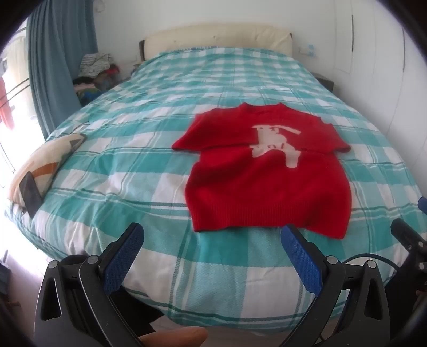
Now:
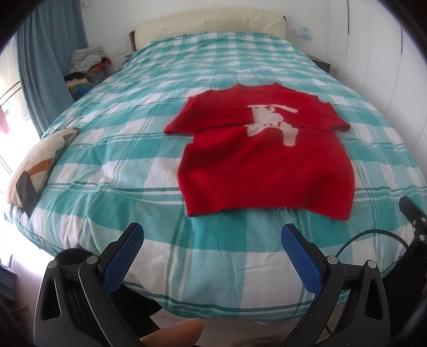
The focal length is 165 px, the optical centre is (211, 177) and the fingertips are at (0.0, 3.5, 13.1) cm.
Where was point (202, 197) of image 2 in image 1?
[208, 215]
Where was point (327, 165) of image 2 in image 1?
[327, 187]
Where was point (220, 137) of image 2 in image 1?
[226, 157]
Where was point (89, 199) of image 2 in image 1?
[96, 208]
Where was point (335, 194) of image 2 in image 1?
[332, 215]
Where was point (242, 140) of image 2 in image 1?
[248, 160]
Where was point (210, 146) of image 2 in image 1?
[217, 166]
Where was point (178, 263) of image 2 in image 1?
[183, 275]
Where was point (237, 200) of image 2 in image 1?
[240, 219]
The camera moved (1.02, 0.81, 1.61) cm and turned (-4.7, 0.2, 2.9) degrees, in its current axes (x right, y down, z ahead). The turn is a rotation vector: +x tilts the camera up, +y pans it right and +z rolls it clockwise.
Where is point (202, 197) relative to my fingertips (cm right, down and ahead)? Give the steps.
In image 1: (208, 215)
Lens distortion: small
Without the rotation = (208, 215) rotated by (4.7, -0.2, -2.9) degrees = (209, 201)
Shift in x = 209 - 202 = 7 px, too small to triangulate
Depth by eye: about 23.8 cm
Right of the camera = (x - centre x) * depth / focal length = (202 - 211) * 23.8 / 165 = -1.3 cm
Down from the camera = (y - centre y) * depth / focal length = (197 - 177) * 23.8 / 165 = 2.9 cm
From the fingertips = (right, down, depth) - fingertips = (-1.3, 2.9, 23.8) - (0.0, 3.5, 13.1) = (-1.3, -0.6, 10.7) cm
Would the fingertips close on that exact spot? no
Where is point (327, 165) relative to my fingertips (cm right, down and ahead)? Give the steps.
In image 1: (327, 187)
Lens distortion: too large to triangulate
Depth by eye: about 24.4 cm
Right of the camera: about 21.1 cm
Down from the camera: about -2.1 cm
From the fingertips = (right, down, depth) - fingertips = (21.1, -2.1, 24.4) - (0.0, 3.5, 13.1) = (21.1, -5.6, 11.3) cm
Would the fingertips close on that exact spot? no
